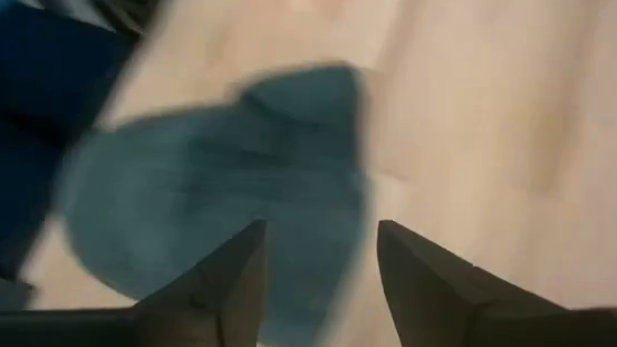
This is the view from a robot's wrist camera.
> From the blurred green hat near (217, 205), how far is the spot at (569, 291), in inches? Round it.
9 inches
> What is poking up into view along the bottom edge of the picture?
Those are the two black fingers of the gripper.
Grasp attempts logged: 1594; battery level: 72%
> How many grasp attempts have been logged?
1594 grasp attempts
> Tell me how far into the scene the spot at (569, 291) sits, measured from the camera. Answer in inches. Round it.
9 inches
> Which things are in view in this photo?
A blurry dull green cloth-like item, a dark blue shape, a pale wood-look surface and two black gripper fingers.
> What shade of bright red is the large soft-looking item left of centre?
It isn't red; it is a dull, dark blue-green.
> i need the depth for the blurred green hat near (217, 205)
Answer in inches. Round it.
10 inches
